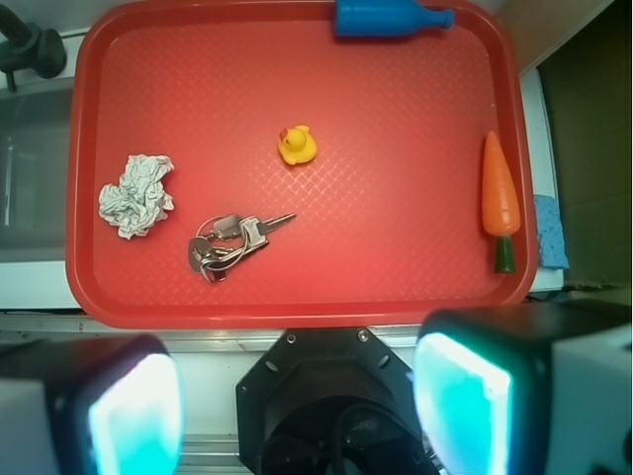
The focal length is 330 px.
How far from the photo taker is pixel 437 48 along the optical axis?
304mm

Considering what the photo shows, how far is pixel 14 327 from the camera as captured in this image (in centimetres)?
27.8

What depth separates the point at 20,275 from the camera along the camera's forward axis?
0.282 meters

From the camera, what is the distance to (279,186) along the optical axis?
290 mm

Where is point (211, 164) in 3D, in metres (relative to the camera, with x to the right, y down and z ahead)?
(-0.080, -0.069, 0.290)

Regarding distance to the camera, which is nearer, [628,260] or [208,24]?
[628,260]

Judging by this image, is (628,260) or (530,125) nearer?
(628,260)

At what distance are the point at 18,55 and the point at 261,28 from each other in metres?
0.230

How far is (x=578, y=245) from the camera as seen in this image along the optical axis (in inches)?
11.18

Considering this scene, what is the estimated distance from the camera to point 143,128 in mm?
290

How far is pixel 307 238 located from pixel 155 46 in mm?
231

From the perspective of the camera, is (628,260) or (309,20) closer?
(628,260)

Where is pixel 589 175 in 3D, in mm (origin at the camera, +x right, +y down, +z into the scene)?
(258, -59, 268)

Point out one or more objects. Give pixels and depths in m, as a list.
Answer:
- red tray (396, 288): 0.289 m

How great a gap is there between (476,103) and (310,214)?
0.634 feet

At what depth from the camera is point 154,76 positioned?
0.961 feet

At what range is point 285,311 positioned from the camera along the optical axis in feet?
0.920

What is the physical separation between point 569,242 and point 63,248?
1.545ft
